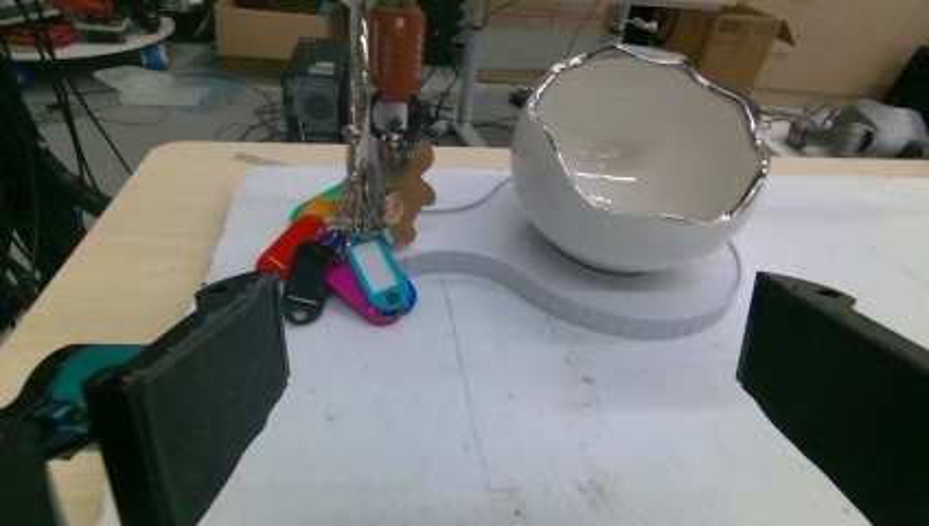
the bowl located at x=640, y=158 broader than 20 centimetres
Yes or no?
No
